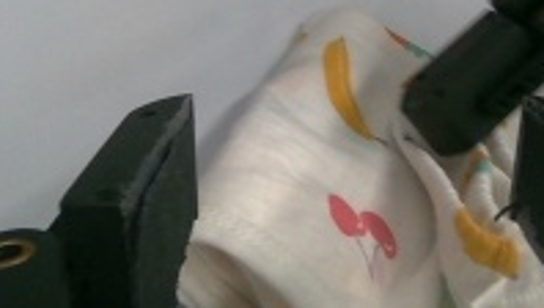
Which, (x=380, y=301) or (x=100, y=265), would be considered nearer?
(x=100, y=265)

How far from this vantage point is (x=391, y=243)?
172mm

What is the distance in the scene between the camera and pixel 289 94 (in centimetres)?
19.1

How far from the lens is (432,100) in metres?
0.17

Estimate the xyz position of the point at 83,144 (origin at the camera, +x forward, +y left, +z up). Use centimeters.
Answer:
(17.6, 5.4, 0.3)

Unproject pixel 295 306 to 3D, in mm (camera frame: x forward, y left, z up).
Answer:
(138, -6, -34)

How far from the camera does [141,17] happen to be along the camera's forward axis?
22.0 centimetres

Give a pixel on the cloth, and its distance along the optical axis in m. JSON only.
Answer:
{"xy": [369, 226], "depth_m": 0.168}

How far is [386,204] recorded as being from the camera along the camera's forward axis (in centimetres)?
18.2

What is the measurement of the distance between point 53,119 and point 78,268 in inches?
4.63

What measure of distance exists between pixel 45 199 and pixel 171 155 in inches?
3.51

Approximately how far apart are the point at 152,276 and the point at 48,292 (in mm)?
17

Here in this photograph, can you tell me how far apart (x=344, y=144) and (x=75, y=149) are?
3.18 inches

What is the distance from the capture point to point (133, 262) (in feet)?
0.23

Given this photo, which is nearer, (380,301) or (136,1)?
(380,301)

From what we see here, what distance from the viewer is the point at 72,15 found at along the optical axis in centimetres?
20.8

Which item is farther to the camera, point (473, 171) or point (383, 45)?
point (383, 45)

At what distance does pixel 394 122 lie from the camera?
0.692 ft
